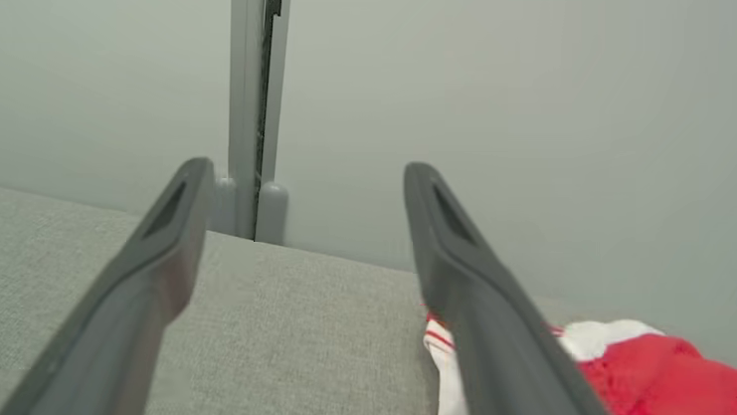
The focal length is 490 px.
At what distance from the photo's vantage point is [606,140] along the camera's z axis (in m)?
0.573

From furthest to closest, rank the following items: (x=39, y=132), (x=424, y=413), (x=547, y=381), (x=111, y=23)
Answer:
(x=39, y=132) > (x=111, y=23) > (x=424, y=413) > (x=547, y=381)

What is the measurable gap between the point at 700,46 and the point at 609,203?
0.199 meters

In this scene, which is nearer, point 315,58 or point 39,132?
point 315,58

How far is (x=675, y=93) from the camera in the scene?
0.537 m

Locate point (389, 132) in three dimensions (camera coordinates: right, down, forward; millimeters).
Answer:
(24, -92, 590)

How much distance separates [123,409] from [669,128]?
62.7cm

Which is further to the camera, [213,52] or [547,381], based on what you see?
[213,52]

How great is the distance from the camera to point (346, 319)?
0.328 metres

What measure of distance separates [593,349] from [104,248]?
31.0 cm

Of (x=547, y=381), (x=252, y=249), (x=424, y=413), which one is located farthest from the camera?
(x=252, y=249)

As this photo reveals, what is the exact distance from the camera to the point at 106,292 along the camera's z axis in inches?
2.76

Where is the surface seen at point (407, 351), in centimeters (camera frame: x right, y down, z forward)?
(2.3, 8.8, 31.5)

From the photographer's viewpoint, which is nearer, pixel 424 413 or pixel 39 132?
pixel 424 413

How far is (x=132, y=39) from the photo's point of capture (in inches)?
21.25

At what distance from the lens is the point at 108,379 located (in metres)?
0.060

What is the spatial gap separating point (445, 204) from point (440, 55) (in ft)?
1.545

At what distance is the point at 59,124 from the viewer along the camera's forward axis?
0.617m

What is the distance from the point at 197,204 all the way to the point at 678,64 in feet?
1.896

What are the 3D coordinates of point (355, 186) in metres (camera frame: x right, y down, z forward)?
(-0.018, -0.029, 0.640)

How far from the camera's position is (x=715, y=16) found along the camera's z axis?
0.491 metres

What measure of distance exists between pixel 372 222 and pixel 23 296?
1.465ft

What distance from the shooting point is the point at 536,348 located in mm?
70
